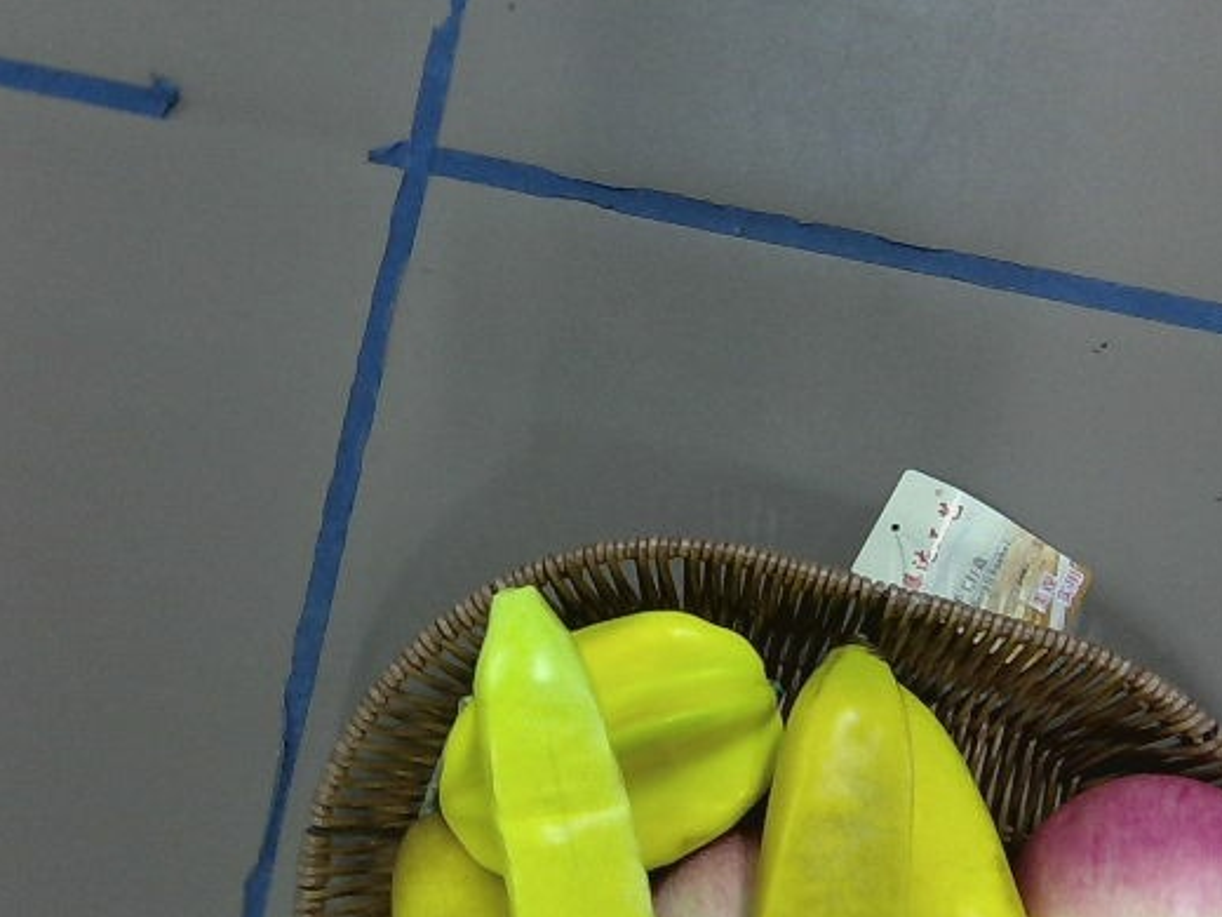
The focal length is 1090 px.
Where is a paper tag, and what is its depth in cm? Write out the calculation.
Position in the image: (941, 541)
Opposite edges: (880, 519), (1079, 604)
Size in pixels = sqrt((1079 - 880)**2 + (604 - 519)**2) = 216 px
True size ~ 7.2 cm
Depth = focal length * true size / size in pixels = 1090 * 7.2 / 216 = 36.3 cm
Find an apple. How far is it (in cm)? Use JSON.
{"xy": [1176, 911], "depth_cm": 27.8}
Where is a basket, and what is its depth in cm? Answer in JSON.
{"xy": [1051, 715], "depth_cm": 34.7}
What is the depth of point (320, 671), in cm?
37.4
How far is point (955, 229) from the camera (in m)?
0.370
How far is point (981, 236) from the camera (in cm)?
37.0
